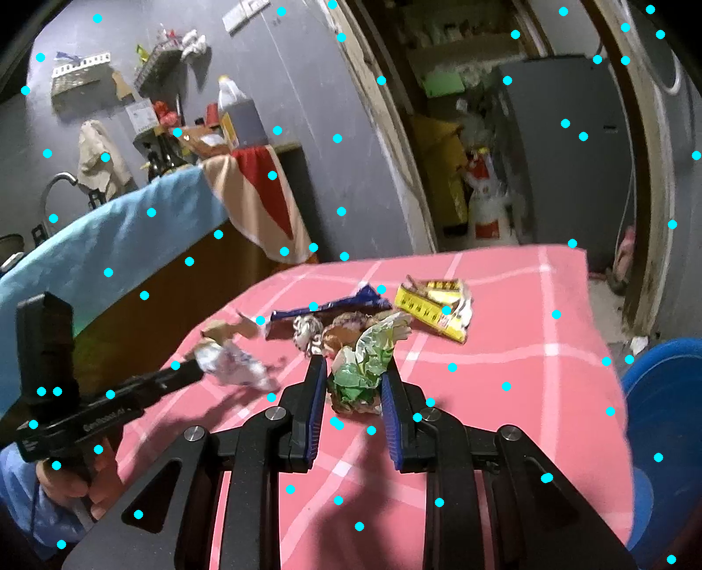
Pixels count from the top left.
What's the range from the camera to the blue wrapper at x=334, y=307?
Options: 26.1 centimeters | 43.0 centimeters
26.1 centimeters
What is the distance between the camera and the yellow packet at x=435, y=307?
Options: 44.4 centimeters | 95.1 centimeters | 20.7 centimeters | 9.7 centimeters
20.7 centimeters
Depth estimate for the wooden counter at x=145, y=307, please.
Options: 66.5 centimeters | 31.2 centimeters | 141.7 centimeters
31.2 centimeters
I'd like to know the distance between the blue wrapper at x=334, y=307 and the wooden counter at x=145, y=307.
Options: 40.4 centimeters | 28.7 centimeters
28.7 centimeters
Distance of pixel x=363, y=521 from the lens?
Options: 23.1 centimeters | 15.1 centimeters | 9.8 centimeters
9.8 centimeters
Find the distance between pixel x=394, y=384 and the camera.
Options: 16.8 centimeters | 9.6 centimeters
9.6 centimeters
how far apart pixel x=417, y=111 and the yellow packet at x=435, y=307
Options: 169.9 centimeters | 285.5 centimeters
169.9 centimeters
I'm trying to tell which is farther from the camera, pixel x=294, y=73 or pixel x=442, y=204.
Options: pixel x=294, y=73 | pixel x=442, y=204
pixel x=442, y=204
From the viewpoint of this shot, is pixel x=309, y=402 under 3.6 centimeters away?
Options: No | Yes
No
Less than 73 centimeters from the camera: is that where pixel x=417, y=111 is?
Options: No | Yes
No
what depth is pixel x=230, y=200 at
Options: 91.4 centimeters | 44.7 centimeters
44.7 centimeters
